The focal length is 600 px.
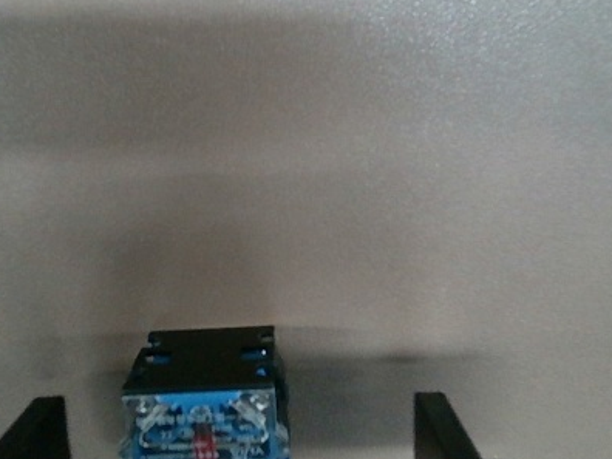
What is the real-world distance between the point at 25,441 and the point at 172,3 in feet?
0.325

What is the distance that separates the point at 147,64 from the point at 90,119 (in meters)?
0.019

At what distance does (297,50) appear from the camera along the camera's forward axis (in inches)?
5.11

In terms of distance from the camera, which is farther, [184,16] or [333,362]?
[333,362]

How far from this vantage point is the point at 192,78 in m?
0.131

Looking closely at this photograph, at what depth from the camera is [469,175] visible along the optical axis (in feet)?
0.461

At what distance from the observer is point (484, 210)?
14.4 centimetres

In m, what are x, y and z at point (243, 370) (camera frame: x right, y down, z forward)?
(-0.014, 0.031, 0.135)

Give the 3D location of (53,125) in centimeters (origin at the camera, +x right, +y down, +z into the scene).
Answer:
(-5.8, -2.4, 13.3)

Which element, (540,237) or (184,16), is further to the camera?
(540,237)

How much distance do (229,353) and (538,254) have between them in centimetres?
7.8

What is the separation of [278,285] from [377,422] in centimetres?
4.7

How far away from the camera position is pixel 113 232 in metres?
0.141

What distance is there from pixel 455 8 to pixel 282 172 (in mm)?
53

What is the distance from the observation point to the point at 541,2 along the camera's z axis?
0.129 meters

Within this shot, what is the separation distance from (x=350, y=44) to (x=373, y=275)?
0.182ft

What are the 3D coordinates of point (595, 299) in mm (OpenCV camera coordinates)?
(72, 17, 152)

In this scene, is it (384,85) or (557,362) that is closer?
(384,85)

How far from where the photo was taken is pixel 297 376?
156 mm

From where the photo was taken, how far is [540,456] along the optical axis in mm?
167

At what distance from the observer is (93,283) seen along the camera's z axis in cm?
14.5
